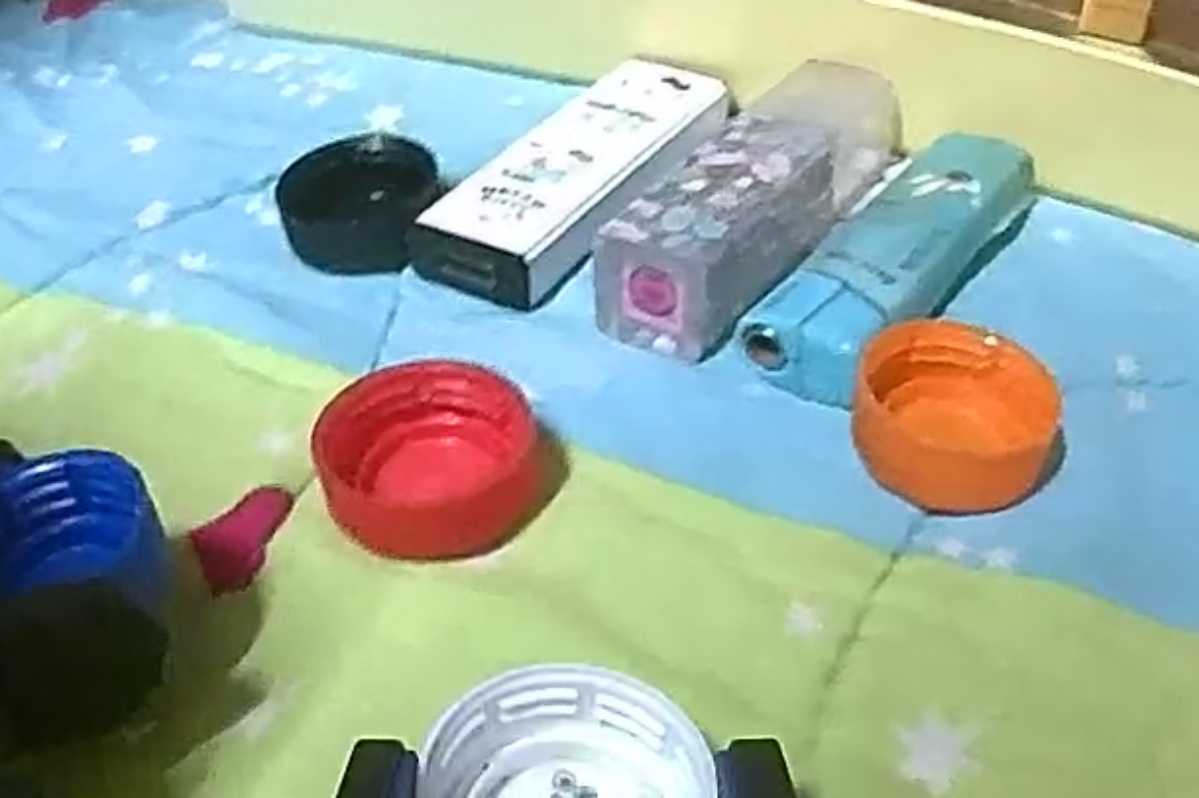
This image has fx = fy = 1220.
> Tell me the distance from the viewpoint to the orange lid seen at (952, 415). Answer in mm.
It's roughly 174 millimeters from the lens.
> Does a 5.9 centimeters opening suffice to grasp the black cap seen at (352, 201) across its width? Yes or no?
yes
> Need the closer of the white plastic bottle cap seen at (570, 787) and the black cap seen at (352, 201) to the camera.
The white plastic bottle cap is closest.
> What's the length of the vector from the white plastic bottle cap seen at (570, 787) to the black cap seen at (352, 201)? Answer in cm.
I'd say 12.9 centimeters.
